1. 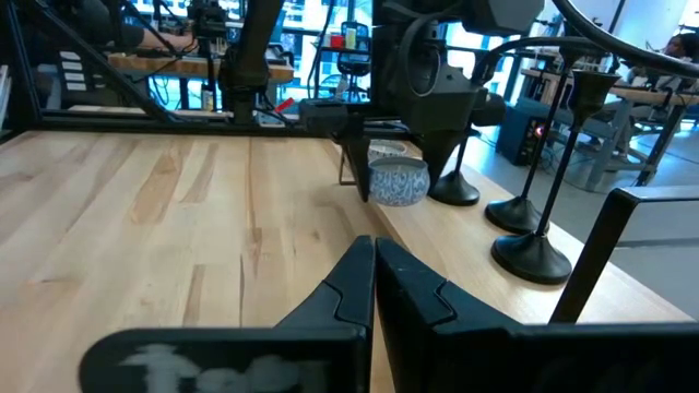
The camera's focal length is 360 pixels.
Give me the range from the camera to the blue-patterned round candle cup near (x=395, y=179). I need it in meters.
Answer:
0.318 meters
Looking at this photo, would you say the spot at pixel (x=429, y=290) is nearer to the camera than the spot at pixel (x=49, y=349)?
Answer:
Yes
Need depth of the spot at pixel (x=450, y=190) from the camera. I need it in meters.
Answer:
0.425 meters
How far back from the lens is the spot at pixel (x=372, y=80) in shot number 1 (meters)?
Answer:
0.302 meters
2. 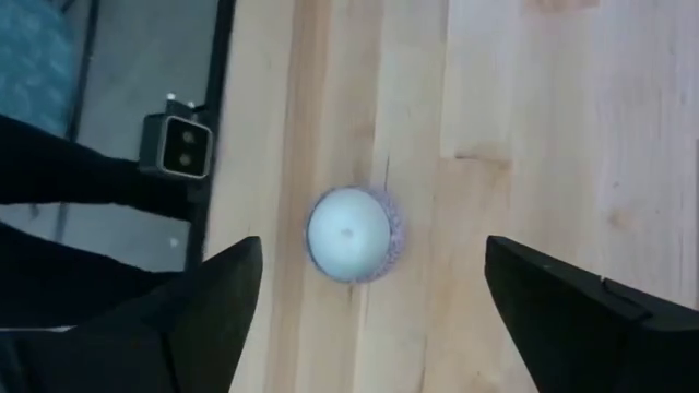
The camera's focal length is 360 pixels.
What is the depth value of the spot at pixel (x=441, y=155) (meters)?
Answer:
0.232 meters
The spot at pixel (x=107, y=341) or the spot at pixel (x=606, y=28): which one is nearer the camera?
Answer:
The spot at pixel (x=107, y=341)
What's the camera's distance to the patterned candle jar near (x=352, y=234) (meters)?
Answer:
0.215 meters
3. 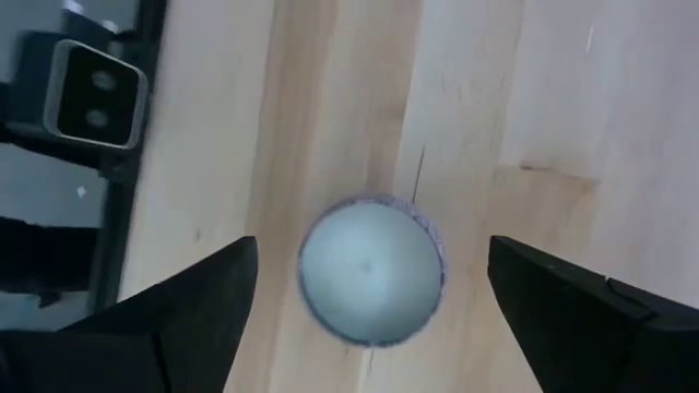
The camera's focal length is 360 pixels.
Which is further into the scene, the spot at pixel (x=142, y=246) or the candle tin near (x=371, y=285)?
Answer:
The spot at pixel (x=142, y=246)
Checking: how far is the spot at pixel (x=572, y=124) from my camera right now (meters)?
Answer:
0.158 meters
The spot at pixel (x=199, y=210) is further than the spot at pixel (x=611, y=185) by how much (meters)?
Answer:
0.037 meters
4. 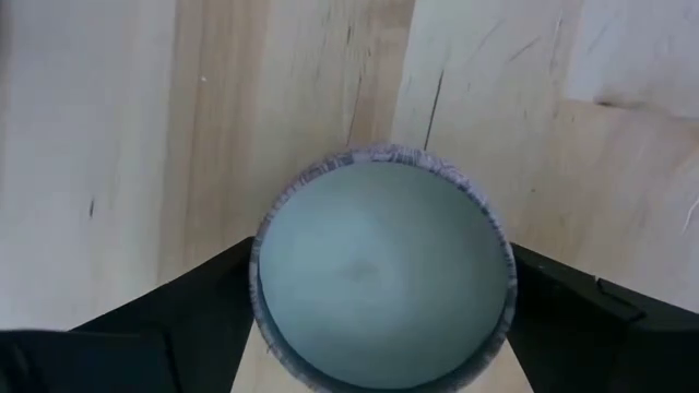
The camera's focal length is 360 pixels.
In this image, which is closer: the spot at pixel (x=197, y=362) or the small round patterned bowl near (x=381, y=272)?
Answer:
The spot at pixel (x=197, y=362)
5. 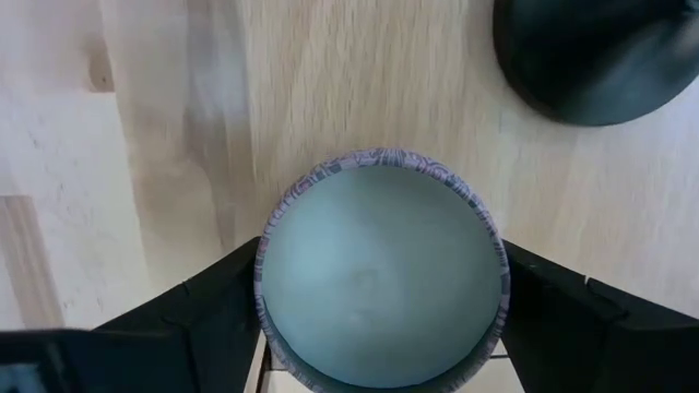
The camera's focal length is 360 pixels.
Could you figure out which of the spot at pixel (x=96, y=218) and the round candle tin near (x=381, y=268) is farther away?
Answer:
The spot at pixel (x=96, y=218)
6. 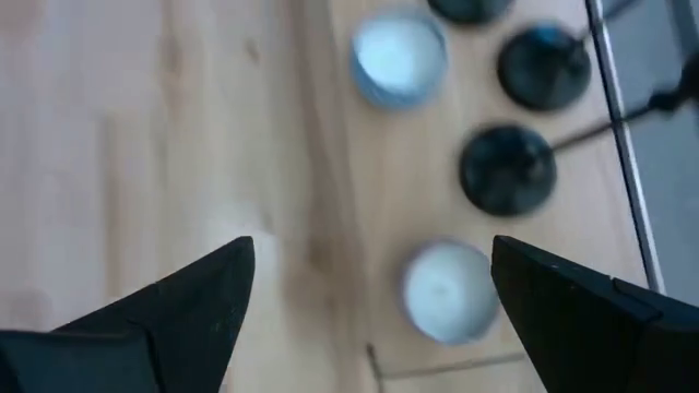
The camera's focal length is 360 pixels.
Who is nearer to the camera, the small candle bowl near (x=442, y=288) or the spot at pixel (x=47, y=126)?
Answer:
The small candle bowl near (x=442, y=288)
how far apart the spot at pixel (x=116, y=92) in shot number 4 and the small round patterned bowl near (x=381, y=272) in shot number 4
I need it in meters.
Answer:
0.104 meters
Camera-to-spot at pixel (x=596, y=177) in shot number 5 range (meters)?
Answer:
0.124 meters
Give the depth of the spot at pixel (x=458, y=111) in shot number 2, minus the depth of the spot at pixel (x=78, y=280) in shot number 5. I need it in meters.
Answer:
0.063 meters
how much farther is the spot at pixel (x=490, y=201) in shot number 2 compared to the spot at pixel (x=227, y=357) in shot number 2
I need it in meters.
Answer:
0.134 meters
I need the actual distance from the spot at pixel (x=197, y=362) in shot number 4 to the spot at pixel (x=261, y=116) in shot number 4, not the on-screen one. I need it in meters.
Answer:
0.072 meters
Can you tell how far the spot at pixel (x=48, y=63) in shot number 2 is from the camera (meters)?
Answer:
1.478 meters
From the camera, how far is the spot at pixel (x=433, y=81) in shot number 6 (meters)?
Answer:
0.219 meters
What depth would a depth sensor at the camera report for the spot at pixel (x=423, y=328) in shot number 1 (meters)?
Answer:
0.061 meters
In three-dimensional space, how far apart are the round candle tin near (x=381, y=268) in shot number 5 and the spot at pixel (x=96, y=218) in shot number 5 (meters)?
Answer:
0.142 meters
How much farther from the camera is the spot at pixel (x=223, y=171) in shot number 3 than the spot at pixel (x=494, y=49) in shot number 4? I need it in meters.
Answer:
0.088 meters
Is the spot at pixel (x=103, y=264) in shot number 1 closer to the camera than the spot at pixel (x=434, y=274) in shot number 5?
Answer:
No
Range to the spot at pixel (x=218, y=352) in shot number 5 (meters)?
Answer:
0.072 meters
